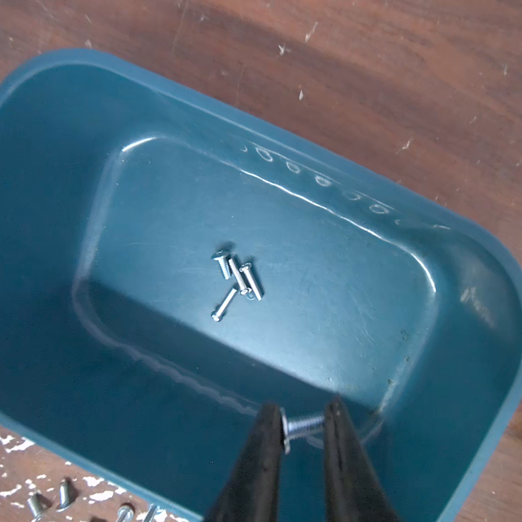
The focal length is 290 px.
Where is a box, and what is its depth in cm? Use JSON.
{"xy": [14, 227], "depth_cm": 14.3}
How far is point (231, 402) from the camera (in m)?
0.197
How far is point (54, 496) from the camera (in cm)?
22.3
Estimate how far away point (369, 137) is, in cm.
17.3
